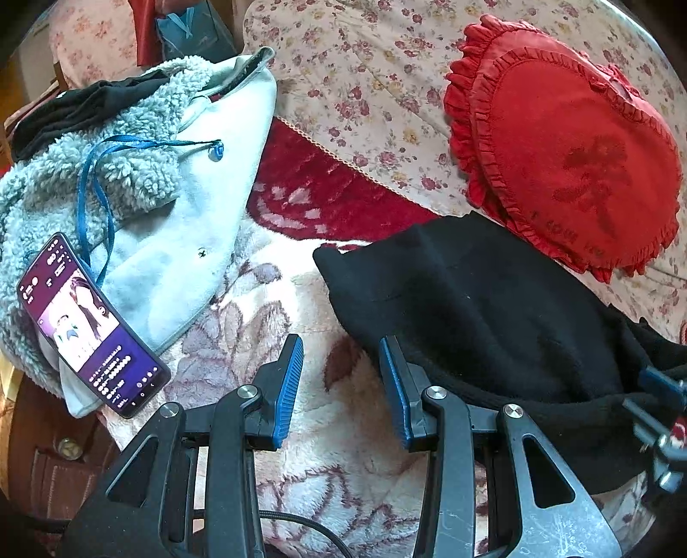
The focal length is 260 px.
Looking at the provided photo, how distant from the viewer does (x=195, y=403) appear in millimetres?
169

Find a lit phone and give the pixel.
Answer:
[86, 326]

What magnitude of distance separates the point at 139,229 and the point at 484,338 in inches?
11.53

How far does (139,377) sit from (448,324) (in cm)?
25.0

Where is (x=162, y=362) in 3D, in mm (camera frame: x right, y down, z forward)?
(-154, 70, 184)

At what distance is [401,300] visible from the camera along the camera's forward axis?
0.627 feet

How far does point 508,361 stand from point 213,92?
49.3cm

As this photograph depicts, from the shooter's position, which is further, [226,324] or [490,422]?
[226,324]

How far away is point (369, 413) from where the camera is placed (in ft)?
0.528

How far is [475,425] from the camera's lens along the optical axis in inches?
2.51

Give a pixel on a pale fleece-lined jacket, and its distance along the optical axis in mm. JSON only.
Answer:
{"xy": [163, 180], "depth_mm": 176}

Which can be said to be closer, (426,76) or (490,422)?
(490,422)

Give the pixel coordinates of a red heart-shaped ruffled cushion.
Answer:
(571,163)

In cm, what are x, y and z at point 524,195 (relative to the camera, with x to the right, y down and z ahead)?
(23.3, -10.8, 26.3)

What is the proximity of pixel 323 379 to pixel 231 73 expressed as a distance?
462 millimetres

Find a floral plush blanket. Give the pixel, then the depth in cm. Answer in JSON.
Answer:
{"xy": [326, 429], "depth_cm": 15.5}

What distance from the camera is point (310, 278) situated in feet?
0.745

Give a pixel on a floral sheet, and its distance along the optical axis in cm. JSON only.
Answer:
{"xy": [365, 86], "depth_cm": 35.9}

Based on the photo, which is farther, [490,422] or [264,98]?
[264,98]

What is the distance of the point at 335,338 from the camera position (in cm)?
19.4

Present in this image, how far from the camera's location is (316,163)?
1.014 feet

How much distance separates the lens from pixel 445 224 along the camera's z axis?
0.256m

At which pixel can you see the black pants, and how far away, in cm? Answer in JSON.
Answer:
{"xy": [481, 309], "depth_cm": 17.2}
